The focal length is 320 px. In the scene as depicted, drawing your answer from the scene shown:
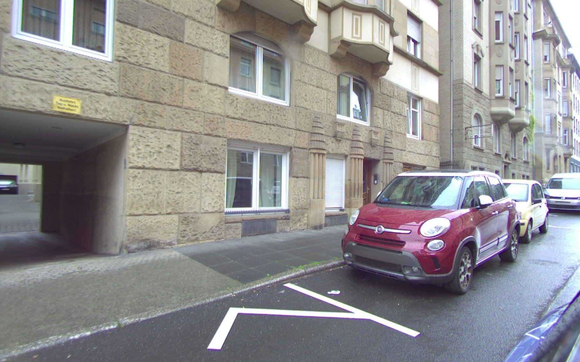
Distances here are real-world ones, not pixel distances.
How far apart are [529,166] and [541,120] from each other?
7772 millimetres

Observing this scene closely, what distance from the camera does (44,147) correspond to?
915 centimetres

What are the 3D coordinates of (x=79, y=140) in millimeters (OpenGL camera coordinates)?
(-5550, 1031, -8228)

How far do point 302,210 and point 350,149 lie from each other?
276 centimetres

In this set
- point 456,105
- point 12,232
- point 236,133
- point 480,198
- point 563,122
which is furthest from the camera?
point 563,122

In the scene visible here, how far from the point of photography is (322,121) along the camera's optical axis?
933 cm

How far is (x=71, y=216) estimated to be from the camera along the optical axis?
10274mm

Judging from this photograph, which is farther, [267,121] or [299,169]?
[299,169]

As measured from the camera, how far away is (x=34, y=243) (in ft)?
30.0

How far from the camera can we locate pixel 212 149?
688cm

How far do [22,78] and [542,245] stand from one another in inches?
421

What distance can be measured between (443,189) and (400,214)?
3.11 meters

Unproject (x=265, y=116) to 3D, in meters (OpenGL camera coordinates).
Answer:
(-0.61, 1.54, -7.86)

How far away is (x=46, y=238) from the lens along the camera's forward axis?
33.7 feet

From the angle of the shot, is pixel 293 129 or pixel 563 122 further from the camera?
pixel 563 122

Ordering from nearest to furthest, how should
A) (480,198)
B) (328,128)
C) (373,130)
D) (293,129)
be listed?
(480,198) < (293,129) < (328,128) < (373,130)

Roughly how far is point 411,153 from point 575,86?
130 ft

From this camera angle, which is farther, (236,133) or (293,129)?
(293,129)

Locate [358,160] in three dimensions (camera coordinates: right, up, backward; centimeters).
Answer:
(217, 62, -1023)

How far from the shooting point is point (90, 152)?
8.27 m

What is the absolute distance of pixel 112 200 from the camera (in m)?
6.47

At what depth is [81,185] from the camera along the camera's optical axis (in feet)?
29.9

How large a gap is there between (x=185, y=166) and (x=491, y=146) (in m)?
19.3
